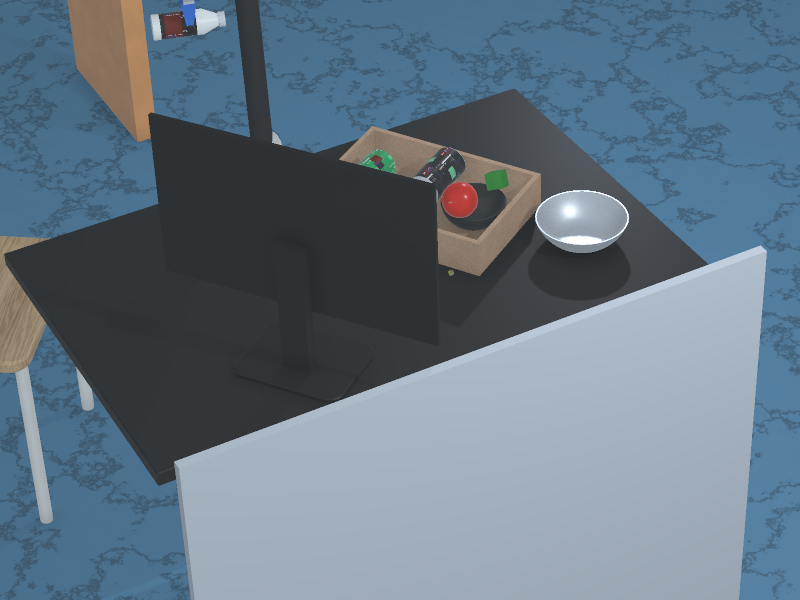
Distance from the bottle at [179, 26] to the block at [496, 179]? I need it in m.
0.69
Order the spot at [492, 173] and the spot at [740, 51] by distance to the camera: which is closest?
spot at [492, 173]
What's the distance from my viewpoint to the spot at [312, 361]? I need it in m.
4.20
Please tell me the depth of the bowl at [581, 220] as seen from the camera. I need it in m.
4.54
